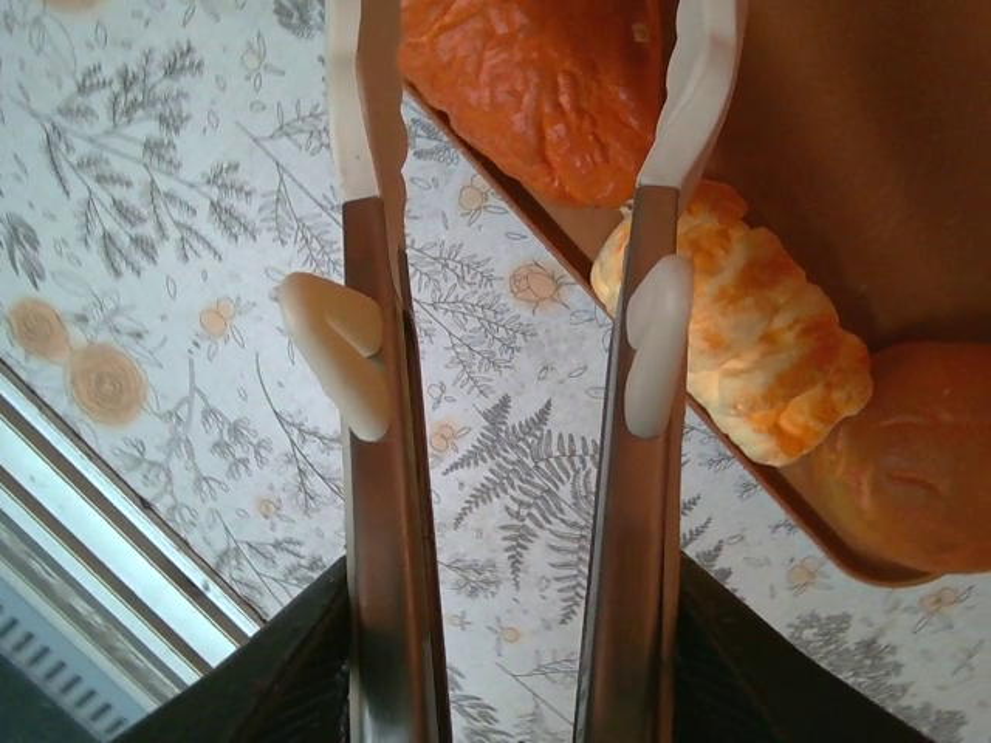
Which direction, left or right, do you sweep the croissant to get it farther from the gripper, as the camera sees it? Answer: right
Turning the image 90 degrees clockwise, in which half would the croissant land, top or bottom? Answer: bottom
